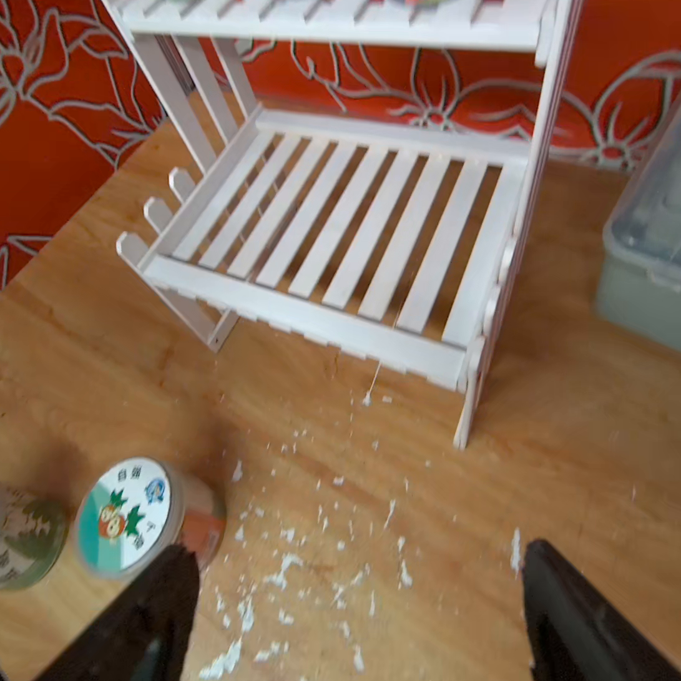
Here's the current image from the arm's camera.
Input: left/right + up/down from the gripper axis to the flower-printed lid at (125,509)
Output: Left by 7.0 inches / down by 6.7 inches
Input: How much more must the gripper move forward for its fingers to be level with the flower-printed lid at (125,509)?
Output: 6.5 inches
